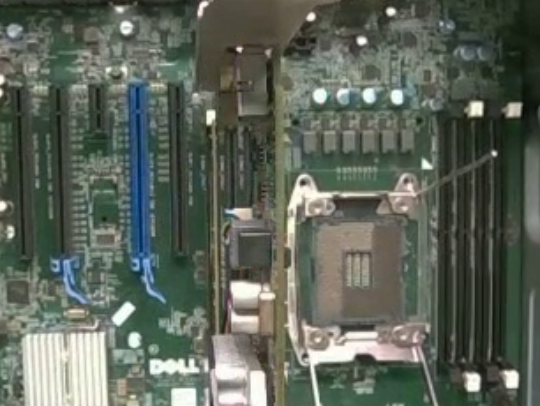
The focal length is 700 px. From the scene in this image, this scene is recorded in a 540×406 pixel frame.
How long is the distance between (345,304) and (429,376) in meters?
0.056

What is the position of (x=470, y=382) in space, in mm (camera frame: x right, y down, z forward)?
(104, 94, 371)

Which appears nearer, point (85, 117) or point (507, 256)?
point (85, 117)

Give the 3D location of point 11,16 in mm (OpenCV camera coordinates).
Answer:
(-135, -98, 355)

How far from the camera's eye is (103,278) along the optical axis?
14.25 inches

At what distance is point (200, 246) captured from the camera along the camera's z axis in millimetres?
368

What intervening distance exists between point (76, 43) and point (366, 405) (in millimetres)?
249

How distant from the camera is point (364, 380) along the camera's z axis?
38.2 centimetres

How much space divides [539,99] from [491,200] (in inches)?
2.26

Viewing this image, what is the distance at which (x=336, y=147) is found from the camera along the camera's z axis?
0.376 m

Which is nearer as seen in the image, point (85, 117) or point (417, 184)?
point (85, 117)

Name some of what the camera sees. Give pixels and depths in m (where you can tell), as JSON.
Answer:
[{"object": "gpu", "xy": [239, 323]}, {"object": "CPU socket", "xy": [355, 263], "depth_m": 0.378}]

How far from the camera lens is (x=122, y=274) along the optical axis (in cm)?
36.4

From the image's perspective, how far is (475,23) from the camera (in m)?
0.387

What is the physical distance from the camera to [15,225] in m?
0.354

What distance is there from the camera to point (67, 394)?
35.6 cm

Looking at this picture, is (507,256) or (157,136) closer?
(157,136)

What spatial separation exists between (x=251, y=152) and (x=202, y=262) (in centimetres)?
6.4
